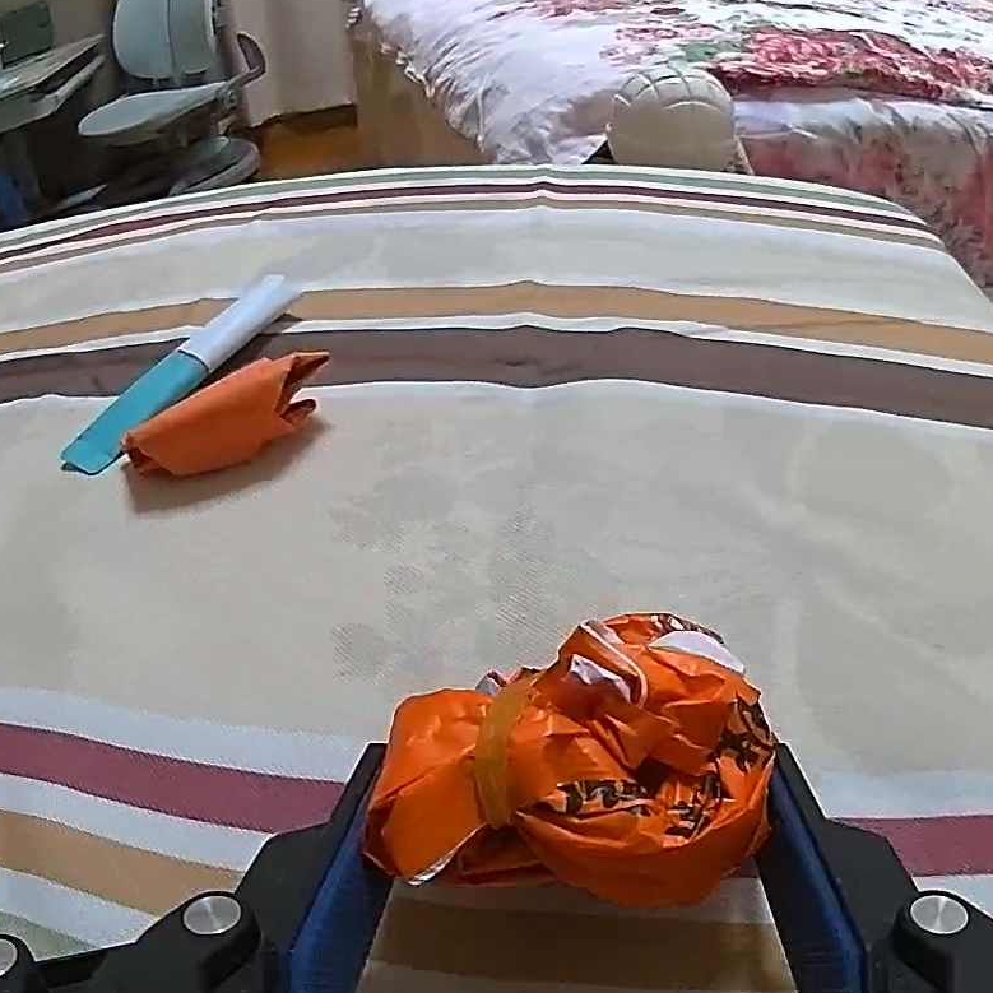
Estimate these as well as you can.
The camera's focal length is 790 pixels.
Query: Is the width of the orange bag at <616, 773> smaller than 0.02 m? (Y/N)
Result: N
Query: Pretend the robot grabs the orange paper at <241, 411> and brings it to the orange bag at <616, 773>. Does the gripper carry it left or right in the frame?
Result: Right
Query: Image-space vertical direction needed to move the orange paper at <241, 411> onto the orange bag at <616, 773>: up or down?
Result: Down
Query: If someone dragged the orange paper at <241, 411> to the orange bag at <616, 773>, would that drag bring the object closer to the camera or farther from it?
Result: Closer
